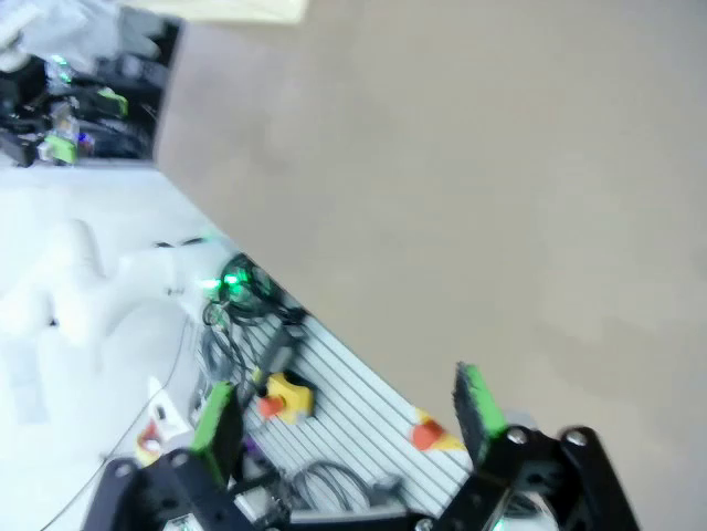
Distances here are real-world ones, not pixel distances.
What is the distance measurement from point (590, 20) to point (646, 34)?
6.7 cm

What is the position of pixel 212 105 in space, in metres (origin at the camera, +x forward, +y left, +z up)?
(0.667, 0.264, 0.312)

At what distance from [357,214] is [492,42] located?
0.27 metres

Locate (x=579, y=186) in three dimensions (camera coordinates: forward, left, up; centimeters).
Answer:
(35.0, -22.7, 8.7)

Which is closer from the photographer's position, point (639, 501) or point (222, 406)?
point (222, 406)

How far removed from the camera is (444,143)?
1.386ft

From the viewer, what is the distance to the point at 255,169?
605 mm

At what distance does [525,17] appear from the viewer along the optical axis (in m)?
0.35

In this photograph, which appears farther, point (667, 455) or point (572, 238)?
point (572, 238)

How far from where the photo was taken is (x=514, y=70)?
371 mm

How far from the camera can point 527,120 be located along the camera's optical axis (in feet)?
1.23

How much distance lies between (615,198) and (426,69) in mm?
257

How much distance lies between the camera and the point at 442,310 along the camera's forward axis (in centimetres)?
45.5

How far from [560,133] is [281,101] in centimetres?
40.1

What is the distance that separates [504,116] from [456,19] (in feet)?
0.44

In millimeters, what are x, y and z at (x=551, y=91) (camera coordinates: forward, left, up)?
(353, -208, 191)

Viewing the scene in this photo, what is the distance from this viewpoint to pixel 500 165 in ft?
1.31

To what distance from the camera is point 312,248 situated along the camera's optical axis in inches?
21.51

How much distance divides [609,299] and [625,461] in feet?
0.54

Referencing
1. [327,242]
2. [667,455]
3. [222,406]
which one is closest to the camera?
[222,406]

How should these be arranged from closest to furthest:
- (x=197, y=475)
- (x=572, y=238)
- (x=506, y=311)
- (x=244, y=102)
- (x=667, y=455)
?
(x=197, y=475) < (x=667, y=455) < (x=572, y=238) < (x=506, y=311) < (x=244, y=102)

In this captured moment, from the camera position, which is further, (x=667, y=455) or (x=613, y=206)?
(x=613, y=206)

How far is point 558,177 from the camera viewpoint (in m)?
0.36
